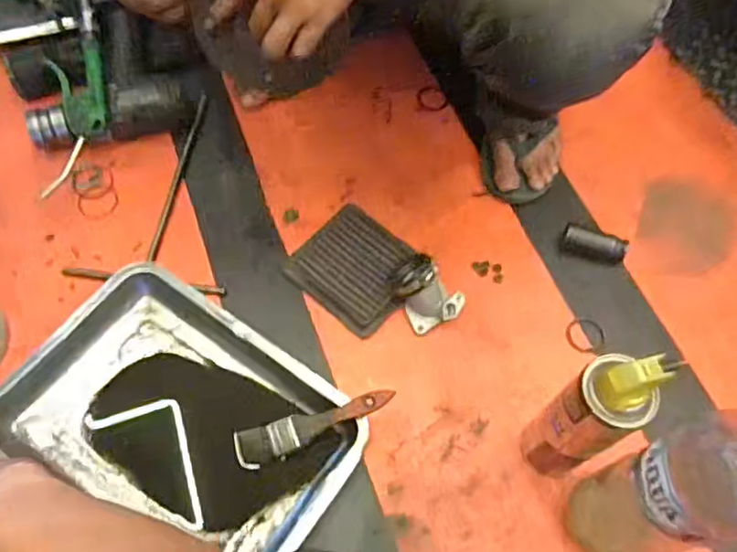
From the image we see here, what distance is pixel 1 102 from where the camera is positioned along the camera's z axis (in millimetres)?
858

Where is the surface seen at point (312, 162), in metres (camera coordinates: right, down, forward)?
(-0.079, -0.161, 0.869)

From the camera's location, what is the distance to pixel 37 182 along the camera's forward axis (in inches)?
32.06

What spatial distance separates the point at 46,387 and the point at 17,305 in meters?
0.12

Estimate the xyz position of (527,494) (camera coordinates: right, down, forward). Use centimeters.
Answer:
(16.9, 23.3, 65.4)

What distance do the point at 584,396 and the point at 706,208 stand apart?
1.564 ft

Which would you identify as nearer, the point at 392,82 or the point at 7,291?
the point at 7,291

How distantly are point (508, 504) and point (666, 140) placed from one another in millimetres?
571

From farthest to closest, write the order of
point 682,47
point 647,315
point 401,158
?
point 682,47 → point 401,158 → point 647,315

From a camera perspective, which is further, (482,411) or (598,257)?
(598,257)

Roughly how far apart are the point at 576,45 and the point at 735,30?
26.81 inches

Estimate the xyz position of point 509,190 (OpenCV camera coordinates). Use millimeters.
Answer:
(189, -114, 824)

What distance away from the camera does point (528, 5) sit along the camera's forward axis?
0.46 m

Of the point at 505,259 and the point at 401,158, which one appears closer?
the point at 505,259

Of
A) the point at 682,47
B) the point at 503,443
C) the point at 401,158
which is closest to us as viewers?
the point at 503,443

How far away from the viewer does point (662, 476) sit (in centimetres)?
45.1

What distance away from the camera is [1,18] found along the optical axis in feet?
3.19

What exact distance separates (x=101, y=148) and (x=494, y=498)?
671 millimetres

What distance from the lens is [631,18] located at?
1.544 feet

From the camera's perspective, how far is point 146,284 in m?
0.72

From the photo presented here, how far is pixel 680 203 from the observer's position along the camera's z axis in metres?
0.85

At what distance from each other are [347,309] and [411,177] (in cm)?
22.8

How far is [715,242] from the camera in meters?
0.82
